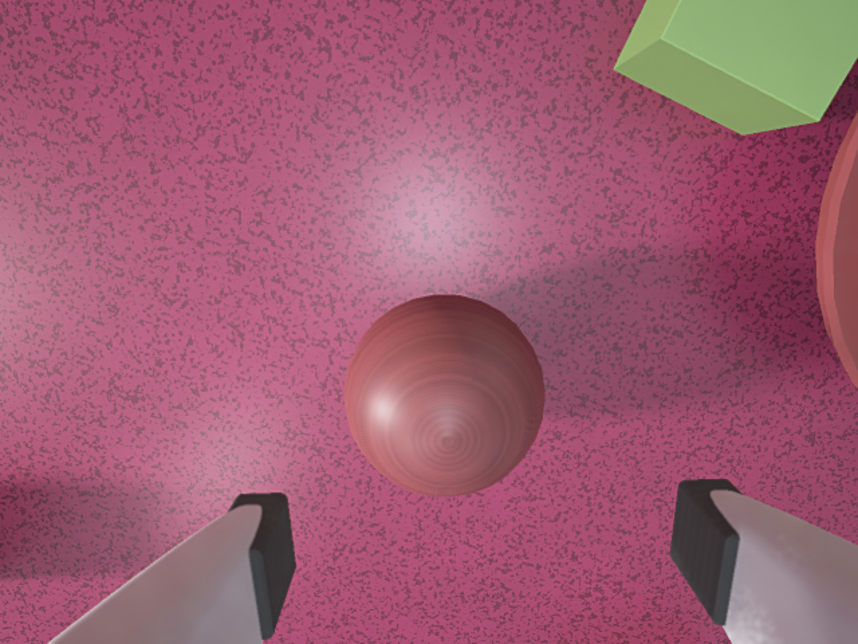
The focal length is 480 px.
- Fingertips: closer than 62 mm to the block?
- nope
- Fingertips: closer than 70 mm to the ball?
- yep
- Fingertips: closer than 300 mm to the surface at x=144, y=246?
- yep
- Fingertips: closer than 200 mm to the surface at x=550, y=357?
- yep
